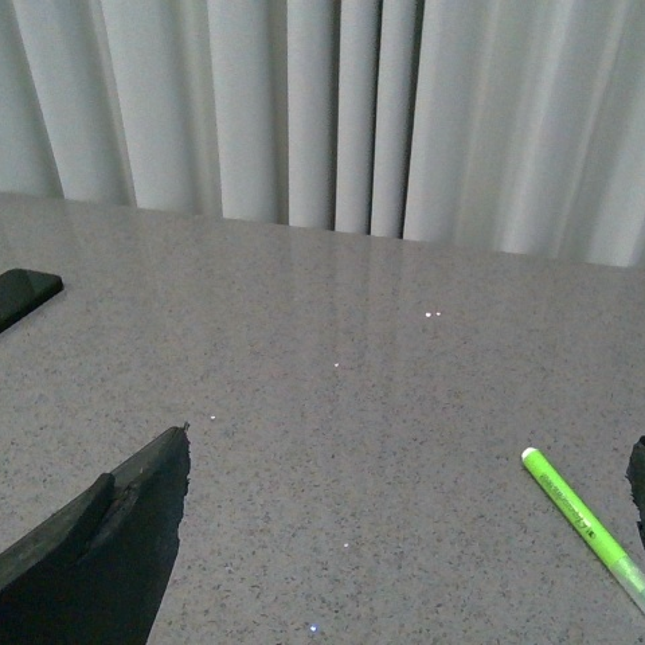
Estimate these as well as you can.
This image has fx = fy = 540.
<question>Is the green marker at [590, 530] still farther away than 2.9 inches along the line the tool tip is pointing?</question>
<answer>yes</answer>
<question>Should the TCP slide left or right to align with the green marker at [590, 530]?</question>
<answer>right</answer>
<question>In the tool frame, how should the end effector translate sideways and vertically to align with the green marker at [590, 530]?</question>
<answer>right by 5.7 inches; down by 8.5 inches</answer>
